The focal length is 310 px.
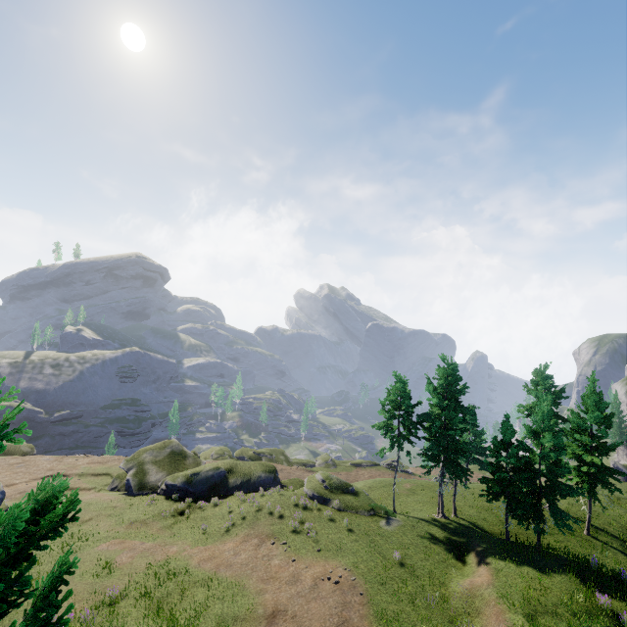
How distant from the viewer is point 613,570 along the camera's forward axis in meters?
18.4

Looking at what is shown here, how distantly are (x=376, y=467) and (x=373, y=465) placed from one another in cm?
79

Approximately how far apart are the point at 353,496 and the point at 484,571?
1132 centimetres

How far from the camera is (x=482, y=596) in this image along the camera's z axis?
17.3 meters

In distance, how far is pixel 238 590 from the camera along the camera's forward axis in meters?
18.7

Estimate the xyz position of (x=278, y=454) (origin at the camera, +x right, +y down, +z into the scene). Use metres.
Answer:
(-6.78, 27.42, 61.16)

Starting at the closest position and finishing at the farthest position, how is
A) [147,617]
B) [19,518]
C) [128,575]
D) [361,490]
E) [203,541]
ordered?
[19,518] → [147,617] → [128,575] → [203,541] → [361,490]

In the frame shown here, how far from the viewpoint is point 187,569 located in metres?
20.9

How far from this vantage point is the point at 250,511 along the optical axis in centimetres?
2708

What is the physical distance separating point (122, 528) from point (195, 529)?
6471 mm

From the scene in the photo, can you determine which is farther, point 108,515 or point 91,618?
point 108,515

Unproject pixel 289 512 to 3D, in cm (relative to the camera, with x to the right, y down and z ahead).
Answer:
(-201, 1667, 2622)

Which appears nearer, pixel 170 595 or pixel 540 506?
pixel 170 595

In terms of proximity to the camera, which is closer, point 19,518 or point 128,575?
point 19,518

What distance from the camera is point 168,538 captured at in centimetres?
2548

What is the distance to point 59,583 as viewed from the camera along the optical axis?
10.8ft

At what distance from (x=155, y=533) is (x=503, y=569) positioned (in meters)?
26.0

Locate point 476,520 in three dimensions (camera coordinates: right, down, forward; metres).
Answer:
(13.98, 17.76, 26.88)

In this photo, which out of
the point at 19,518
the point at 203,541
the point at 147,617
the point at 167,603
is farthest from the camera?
the point at 203,541

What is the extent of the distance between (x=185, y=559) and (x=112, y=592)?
4956mm

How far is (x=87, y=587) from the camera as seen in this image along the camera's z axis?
63.7 feet

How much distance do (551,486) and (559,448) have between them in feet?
9.75

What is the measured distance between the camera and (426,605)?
17.5 metres
